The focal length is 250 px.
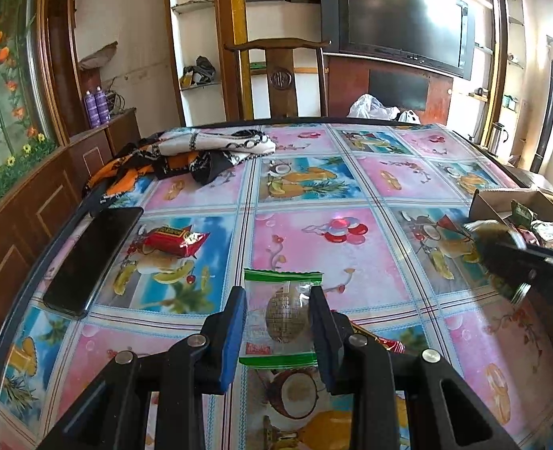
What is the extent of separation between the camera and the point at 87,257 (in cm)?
21.2

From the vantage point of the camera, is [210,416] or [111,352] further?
[111,352]

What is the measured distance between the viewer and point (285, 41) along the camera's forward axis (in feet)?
2.727

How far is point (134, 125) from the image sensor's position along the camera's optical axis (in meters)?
1.339

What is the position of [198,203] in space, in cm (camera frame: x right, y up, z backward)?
(-9.6, 2.6, -29.0)

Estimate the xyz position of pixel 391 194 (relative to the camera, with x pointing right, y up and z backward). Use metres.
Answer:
(0.146, 0.039, -0.286)

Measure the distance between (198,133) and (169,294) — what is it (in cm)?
27.6

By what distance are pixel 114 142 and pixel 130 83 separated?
0.473m

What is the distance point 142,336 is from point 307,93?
1.599 metres

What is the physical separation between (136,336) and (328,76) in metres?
1.621

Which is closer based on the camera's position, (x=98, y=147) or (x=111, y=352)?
(x=111, y=352)

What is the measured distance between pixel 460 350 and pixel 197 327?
0.654ft

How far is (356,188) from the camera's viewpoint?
30.1 cm

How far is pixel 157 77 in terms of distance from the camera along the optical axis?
1228 mm

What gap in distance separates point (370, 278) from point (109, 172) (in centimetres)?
42.3

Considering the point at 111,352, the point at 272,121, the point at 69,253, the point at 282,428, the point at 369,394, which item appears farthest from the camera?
the point at 272,121

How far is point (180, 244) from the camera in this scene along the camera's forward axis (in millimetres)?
212

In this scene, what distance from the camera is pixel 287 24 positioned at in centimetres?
110.6

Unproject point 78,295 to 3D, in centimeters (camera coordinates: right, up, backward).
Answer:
(-18.9, -6.7, -17.2)

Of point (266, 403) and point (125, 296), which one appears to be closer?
point (266, 403)

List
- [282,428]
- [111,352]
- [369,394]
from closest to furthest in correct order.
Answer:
[369,394]
[282,428]
[111,352]

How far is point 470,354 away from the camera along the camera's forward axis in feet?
0.400

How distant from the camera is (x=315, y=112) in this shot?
1.500m
